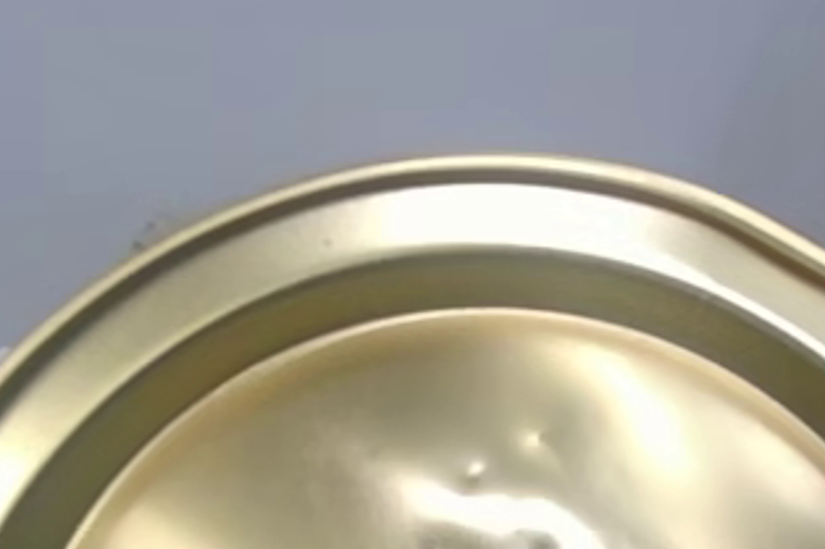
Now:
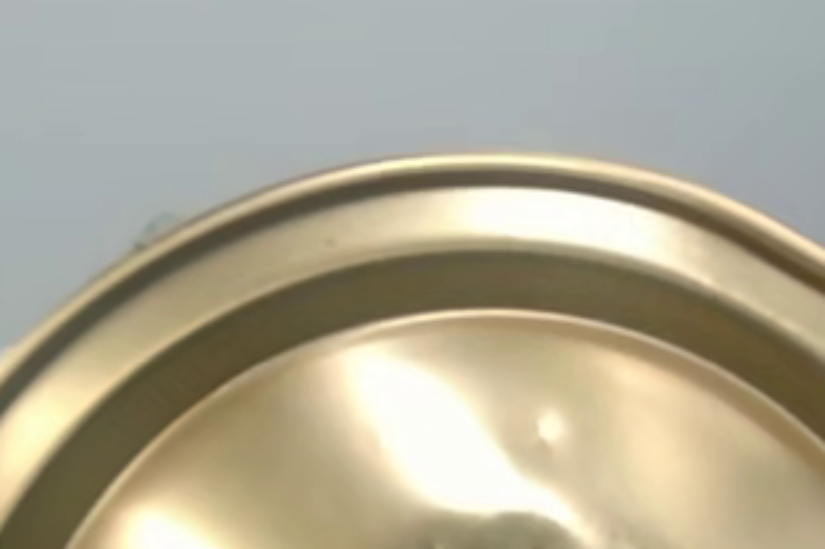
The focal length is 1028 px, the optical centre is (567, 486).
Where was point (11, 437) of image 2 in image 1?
moved
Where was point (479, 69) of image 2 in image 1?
out of view
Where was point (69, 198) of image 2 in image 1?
out of view
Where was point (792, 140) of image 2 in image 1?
out of view
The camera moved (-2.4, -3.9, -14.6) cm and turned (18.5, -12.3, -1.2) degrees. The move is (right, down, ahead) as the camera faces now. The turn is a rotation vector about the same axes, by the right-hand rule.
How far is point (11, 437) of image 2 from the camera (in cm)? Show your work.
Same point in image 1: it moved, so can't triangulate
Depth by eye ≈ 13.4 cm
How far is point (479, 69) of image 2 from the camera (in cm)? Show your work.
Same point in image 1: out of view, so can't triangulate
Depth by eye ≈ 38.6 cm
